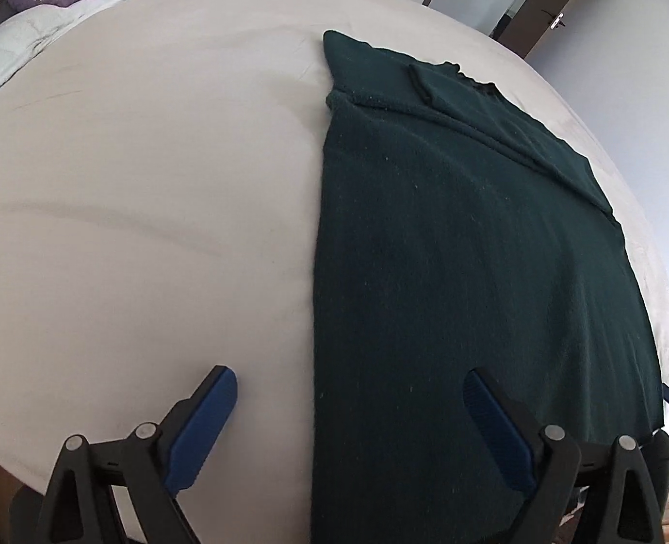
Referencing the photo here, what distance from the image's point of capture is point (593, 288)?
0.191m

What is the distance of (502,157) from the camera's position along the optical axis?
0.727 feet

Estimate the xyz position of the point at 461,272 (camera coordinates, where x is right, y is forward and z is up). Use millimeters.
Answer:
(66, 146, 0)

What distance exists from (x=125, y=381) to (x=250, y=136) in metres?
0.158

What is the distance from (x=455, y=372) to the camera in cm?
12.3

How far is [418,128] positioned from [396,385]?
0.179 m

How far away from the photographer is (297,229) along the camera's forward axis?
15.1 cm

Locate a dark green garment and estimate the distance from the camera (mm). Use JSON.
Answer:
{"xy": [470, 259], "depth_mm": 151}

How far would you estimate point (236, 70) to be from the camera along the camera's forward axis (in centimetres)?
20.9

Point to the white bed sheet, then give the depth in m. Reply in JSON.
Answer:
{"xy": [145, 182], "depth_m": 0.140}

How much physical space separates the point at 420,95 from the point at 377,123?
0.089 m

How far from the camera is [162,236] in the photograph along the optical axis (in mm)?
130

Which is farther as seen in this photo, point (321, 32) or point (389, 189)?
point (321, 32)

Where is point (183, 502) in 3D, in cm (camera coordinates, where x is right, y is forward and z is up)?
(-6.2, 8.0, -9.1)

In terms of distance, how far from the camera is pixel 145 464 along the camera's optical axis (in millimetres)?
51

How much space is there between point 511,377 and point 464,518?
0.077 meters

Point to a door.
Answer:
(543,7)

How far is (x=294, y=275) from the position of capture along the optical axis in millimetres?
139

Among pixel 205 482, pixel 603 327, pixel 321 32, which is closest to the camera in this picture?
pixel 205 482

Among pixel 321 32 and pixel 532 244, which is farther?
pixel 321 32
